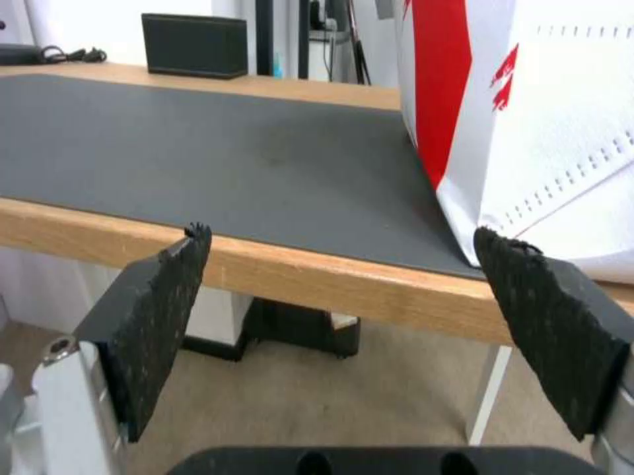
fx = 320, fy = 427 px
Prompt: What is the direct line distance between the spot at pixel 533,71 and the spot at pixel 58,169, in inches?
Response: 15.5

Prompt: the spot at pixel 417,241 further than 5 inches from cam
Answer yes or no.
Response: yes

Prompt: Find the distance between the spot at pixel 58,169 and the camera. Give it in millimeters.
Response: 310

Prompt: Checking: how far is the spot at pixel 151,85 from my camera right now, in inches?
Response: 25.3

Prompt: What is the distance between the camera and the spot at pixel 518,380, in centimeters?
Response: 121.7

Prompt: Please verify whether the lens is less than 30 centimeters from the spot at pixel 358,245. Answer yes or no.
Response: yes

